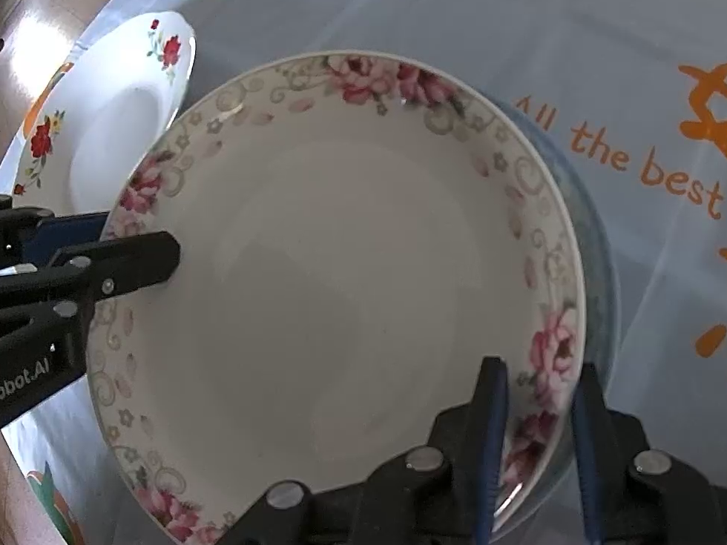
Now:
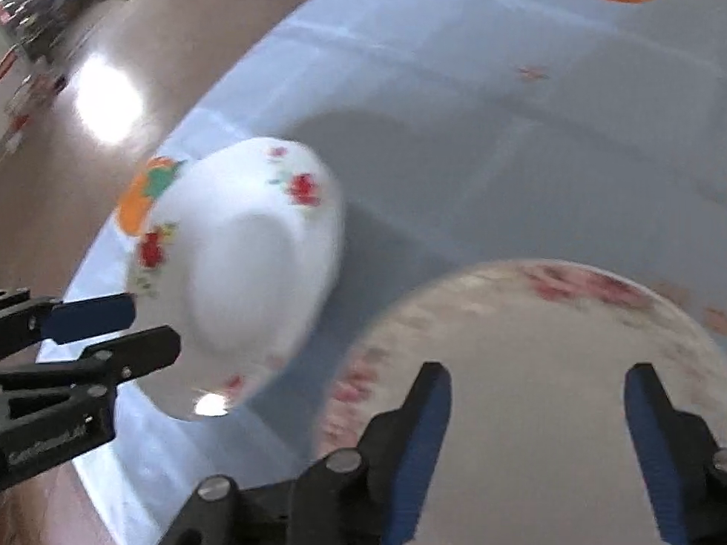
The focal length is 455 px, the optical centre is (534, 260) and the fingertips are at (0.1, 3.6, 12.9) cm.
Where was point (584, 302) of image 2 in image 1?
[387, 100]
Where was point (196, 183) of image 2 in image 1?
[84, 70]
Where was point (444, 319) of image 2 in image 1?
[239, 122]
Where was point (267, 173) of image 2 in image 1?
[145, 46]
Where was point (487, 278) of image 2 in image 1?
[285, 72]
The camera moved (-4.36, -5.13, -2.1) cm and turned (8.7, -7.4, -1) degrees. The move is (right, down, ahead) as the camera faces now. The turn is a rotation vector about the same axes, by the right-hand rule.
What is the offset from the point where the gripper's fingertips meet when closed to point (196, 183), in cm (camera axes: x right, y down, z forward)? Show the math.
Same point in image 1: (84, 70)
Lens distortion: too large to triangulate
Depth ~ 24.1 cm
Right of the camera ~ -22.8 cm
Down from the camera ~ -5.2 cm
From the fingertips = (right, down, depth) - fingertips = (-22.8, -5.2, 24.1) - (0.1, 3.6, 12.9) = (-22.9, -8.8, 11.2) cm
Would the fingertips close on that exact spot? no
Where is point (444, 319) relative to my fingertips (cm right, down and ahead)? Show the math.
Same point in image 1: (239, 122)
Lens distortion: too large to triangulate
Depth ~ 19.2 cm
Right of the camera = (x - centre x) * depth / focal length = (444 - 534) * 19.2 / 455 = -3.8 cm
Down from the camera = (y - centre y) * depth / focal length = (319 - 260) * 19.2 / 455 = 2.5 cm
From the fingertips = (right, down, depth) - fingertips = (-3.8, 2.5, 19.2) - (0.1, 3.6, 12.9) = (-3.9, -1.1, 6.3) cm
Would the fingertips close on that exact spot? no
